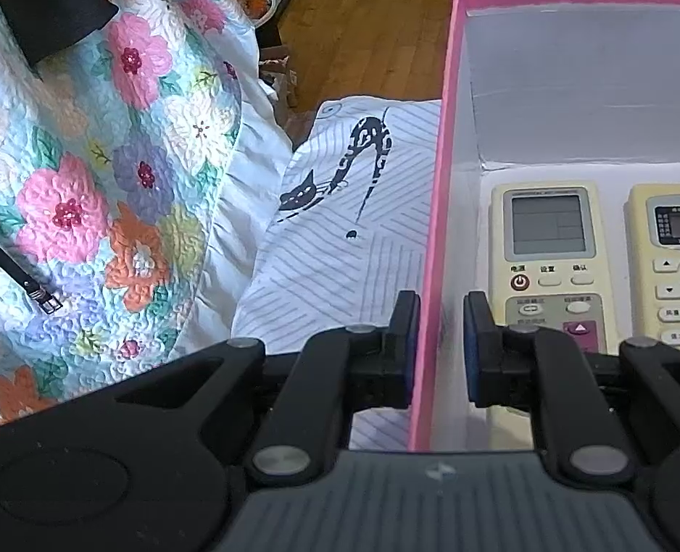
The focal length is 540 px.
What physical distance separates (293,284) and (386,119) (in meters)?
0.112

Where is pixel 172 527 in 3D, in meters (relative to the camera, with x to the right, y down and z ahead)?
(-0.020, 0.029, 0.055)

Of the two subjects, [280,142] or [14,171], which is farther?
[280,142]

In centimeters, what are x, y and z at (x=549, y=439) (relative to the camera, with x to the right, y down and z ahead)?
(2.6, 2.2, 6.5)

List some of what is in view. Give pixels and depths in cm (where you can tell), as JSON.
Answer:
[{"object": "floral quilt", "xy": [68, 137], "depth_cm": 68.3}, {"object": "magenta button", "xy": [582, 331]}, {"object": "pink box", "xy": [447, 137]}, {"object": "cat-print sheet", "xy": [351, 195], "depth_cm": 28.5}]

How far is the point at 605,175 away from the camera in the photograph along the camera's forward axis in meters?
0.248

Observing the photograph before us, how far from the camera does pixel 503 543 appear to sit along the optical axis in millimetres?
51

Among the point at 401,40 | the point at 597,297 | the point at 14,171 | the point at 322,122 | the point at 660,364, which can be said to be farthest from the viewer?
the point at 401,40

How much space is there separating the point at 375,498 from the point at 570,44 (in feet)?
0.676

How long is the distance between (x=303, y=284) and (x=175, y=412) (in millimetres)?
190

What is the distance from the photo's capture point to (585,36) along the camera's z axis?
19.3 centimetres

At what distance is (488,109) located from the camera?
23.7 centimetres

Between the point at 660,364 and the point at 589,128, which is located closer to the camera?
the point at 660,364

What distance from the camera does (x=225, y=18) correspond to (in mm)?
984

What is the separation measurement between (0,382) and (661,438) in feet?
2.633

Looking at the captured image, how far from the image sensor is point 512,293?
21.7 cm

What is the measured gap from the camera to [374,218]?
10.70 inches

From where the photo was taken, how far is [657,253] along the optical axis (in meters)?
0.208
